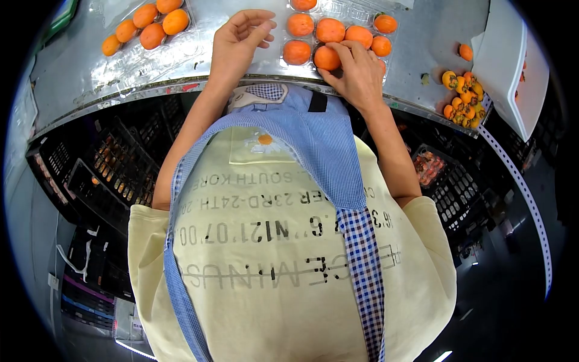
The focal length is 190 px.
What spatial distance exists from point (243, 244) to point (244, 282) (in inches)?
1.11

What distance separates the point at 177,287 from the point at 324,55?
0.37 meters

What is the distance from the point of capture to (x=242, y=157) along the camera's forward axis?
0.16 meters

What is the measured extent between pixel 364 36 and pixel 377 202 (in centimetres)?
28.8

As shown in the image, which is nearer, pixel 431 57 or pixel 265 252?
pixel 265 252

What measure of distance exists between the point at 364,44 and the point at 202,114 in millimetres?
292

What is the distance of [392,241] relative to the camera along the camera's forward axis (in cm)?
13.4

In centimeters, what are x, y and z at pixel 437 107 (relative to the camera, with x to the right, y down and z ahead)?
(45.6, -21.9, 39.0)

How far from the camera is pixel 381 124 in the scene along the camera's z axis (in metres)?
0.27

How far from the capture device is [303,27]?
22.8cm

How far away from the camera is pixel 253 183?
0.498 ft

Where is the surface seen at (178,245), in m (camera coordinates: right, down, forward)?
(-0.089, 0.054, 0.128)

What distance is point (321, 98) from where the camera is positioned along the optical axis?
304mm

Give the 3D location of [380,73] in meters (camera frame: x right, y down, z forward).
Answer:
(0.153, -0.173, 0.240)

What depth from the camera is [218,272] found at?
115 millimetres

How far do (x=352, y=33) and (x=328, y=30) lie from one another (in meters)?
0.05

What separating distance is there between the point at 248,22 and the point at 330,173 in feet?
0.75

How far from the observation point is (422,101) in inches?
14.21

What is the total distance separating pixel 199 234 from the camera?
125 millimetres
